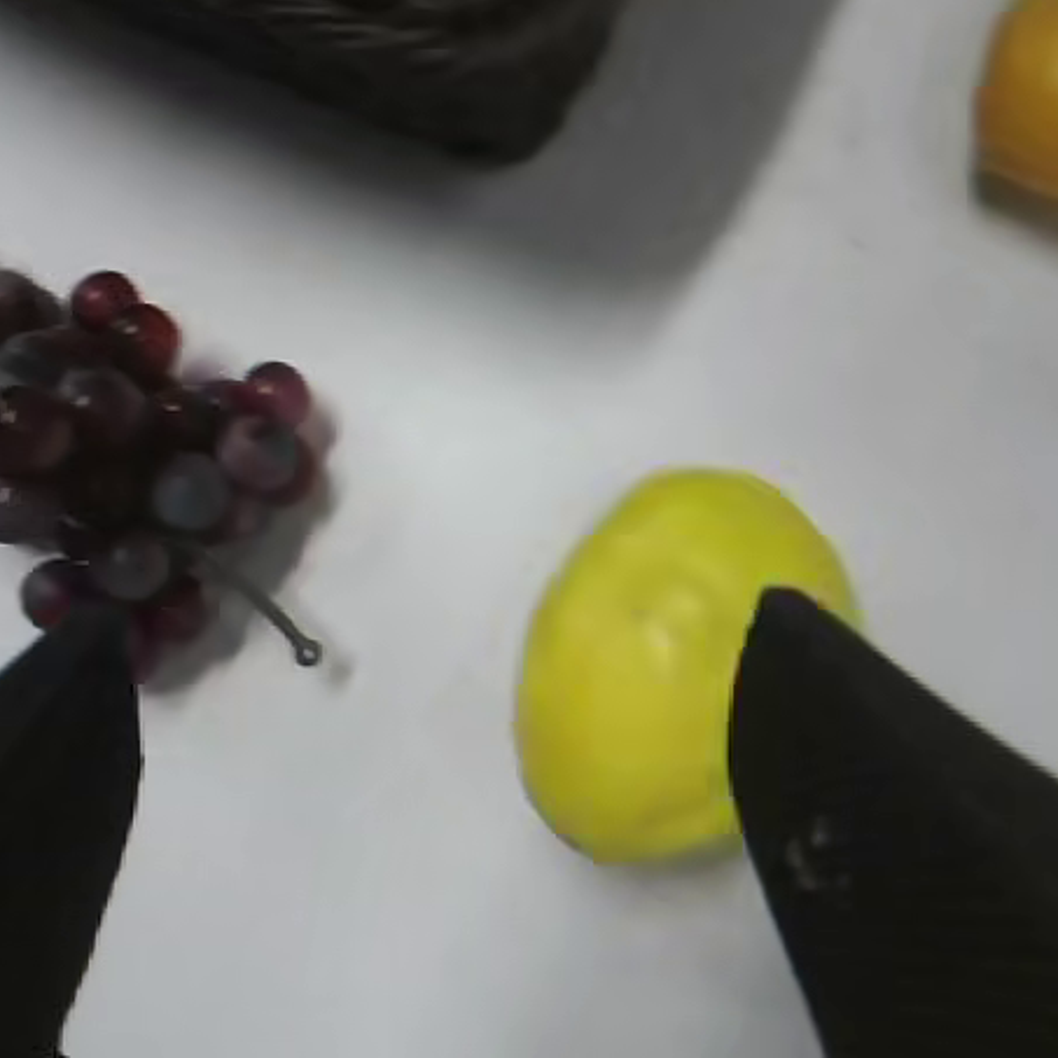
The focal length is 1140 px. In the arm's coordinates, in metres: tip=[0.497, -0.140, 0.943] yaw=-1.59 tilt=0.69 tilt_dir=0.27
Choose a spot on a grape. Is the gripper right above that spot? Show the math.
Grape: pixel (3, 391)
Going straight down, the gripper lands at: (547, 707)
Offset right in the image ≈ -0.106 m
Offset up in the image ≈ 0.063 m
Image right, in the arm's axes = (cos(yaw), sin(yaw)) = (cos(-1.59), sin(-1.59)) = (-0.019, -1.000)
Image up, in the arm's axes = (-sin(yaw), cos(yaw)) = (1.000, -0.019)
Move = offset right × image right + offset up × image up = -0.106 × (-0.019, -1.000) + 0.063 × (1.000, -0.019) = (0.065, 0.105) m
Goal = tip + move = (0.497, -0.140) + (0.065, 0.105) = (0.562, -0.035) m
Length of the move = √(0.065² + 0.105²) = 0.123 m
Lined up (within 0.02 m)? 0.123 ≥ 0.02, so no
